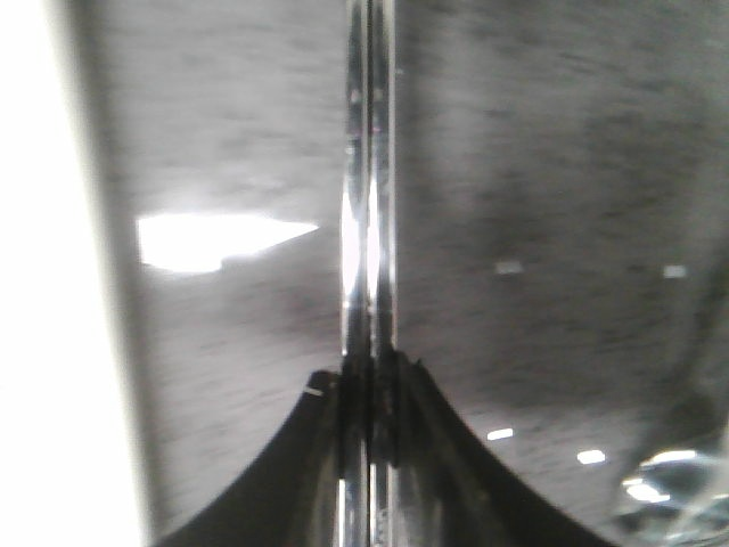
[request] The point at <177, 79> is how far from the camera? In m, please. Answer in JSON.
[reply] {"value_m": 0.136}
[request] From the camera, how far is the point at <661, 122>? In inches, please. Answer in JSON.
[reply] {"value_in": 5.2}
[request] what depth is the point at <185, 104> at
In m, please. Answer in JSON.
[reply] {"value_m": 0.137}
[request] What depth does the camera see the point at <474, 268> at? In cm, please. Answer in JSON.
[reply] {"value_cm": 14.4}
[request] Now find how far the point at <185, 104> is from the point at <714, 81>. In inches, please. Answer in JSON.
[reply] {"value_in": 4.9}
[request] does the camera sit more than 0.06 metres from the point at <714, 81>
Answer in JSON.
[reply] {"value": true}
